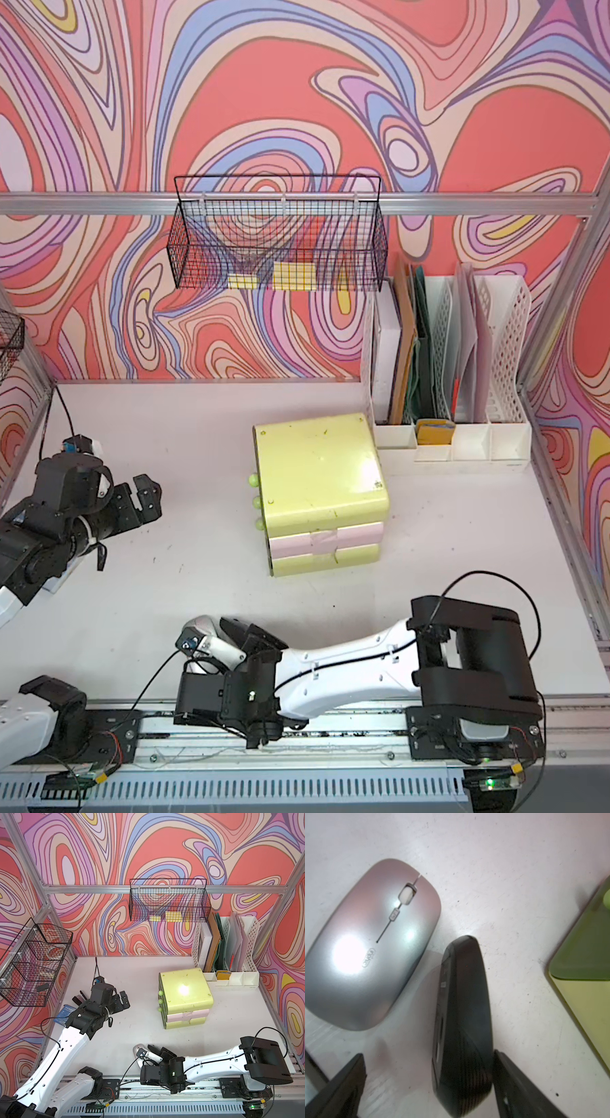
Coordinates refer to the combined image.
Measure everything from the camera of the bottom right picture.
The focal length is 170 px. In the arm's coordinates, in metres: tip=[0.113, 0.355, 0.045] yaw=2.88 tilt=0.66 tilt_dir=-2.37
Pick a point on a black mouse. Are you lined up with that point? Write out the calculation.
Black mouse: at (462, 1024)
Where the gripper would land if lowered vertically: (433, 1062)
Error right in the image ≈ 0.006 m
Error up in the image ≈ 0.024 m
Image right, in the arm's axes = (cos(yaw), sin(yaw)) = (cos(2.88), sin(2.88)) = (-0.966, 0.259)
Image up, in the arm's axes = (-sin(yaw), cos(yaw)) = (-0.259, -0.966)
Move = error right · image right + error up · image up = 0.006 · (-0.966, 0.259) + 0.024 · (-0.259, -0.966) = (-0.012, -0.022) m
Goal = tip + move = (0.113, 0.355) + (-0.012, -0.022) = (0.101, 0.333) m
Distance to move = √((-0.012)² + (-0.022)²) = 0.025 m
Lined up (within 0.02 m)? 0.025 ≥ 0.02, so no
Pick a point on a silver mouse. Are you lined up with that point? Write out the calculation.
Silver mouse: at (370, 945)
Where the gripper would land if lowered vertically: (433, 1062)
Error right in the image ≈ -0.035 m
Error up in the image ≈ 0.060 m
Image right, in the arm's axes = (cos(yaw), sin(yaw)) = (cos(2.88), sin(2.88)) = (-0.966, 0.259)
Image up, in the arm's axes = (-sin(yaw), cos(yaw)) = (-0.259, -0.966)
Move = error right · image right + error up · image up = -0.035 · (-0.966, 0.259) + 0.060 · (-0.259, -0.966) = (0.018, -0.067) m
Goal = tip + move = (0.113, 0.355) + (0.018, -0.067) = (0.131, 0.288) m
Distance to move = √(0.018² + (-0.067)²) = 0.069 m
Lined up (within 0.02 m)? 0.069 ≥ 0.02, so no
